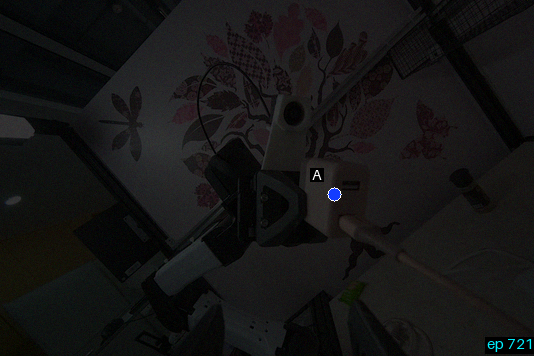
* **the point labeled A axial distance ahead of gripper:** 1.8in
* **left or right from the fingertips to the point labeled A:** Right
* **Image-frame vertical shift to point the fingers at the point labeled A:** Up
